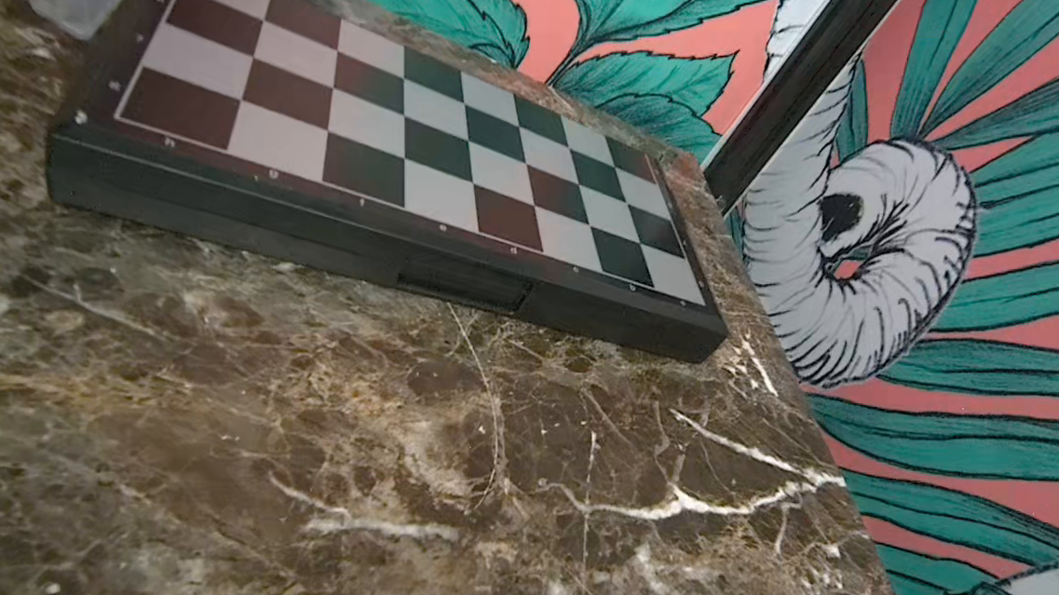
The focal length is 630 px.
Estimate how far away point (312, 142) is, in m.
0.247
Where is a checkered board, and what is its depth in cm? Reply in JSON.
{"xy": [264, 90], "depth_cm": 25.2}
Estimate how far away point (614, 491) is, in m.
0.258
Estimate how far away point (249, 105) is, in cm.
24.2
